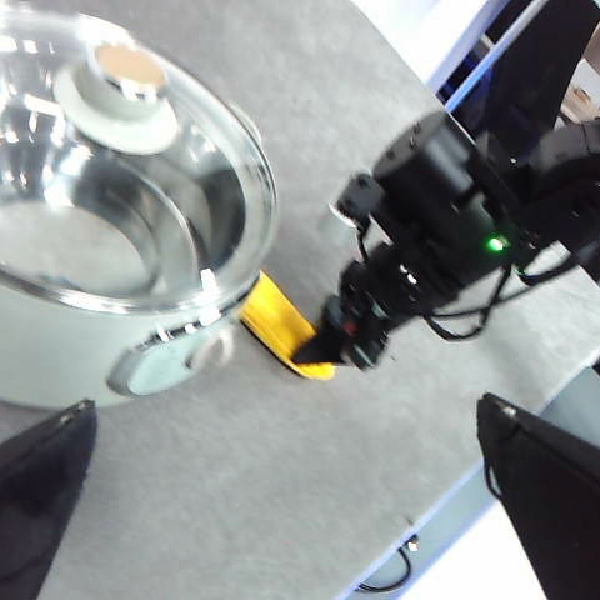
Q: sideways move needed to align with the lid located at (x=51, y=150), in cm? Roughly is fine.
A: 18 centimeters to the left
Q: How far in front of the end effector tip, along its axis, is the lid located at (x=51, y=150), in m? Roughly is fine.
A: 0.32 meters
